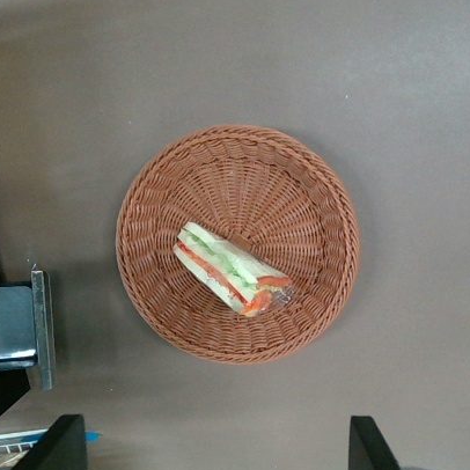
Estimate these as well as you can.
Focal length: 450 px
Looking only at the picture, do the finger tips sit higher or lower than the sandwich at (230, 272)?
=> Lower
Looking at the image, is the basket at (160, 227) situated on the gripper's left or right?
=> Left
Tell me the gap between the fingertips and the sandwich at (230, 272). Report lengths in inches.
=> ~13.4 inches
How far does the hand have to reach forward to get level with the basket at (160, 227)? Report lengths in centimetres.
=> ~42.8 centimetres
